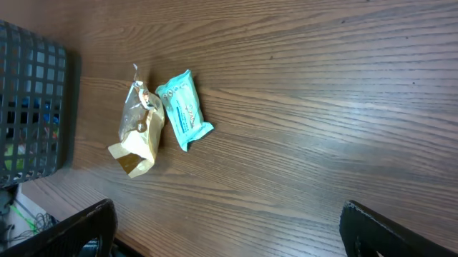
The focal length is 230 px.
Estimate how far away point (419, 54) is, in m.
0.267
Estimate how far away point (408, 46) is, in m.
0.273
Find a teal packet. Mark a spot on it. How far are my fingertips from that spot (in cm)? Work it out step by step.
Where the fingertips would meet: pixel (226, 212), depth ≈ 9.5 cm
Teal packet: pixel (177, 93), depth ≈ 40.9 cm
Ahead = object depth − fingertip depth = 40.9 − 9.5 = 31.4 cm
Right of the fingertips ≈ -8.8 cm
Down from the fingertips ≈ -9.4 cm
Straight-line distance = √(ahead² + right² + down²) = √(31.4² + (-8.8)² + (-9.4)²) = 33.9 cm
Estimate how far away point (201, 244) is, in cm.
41.7
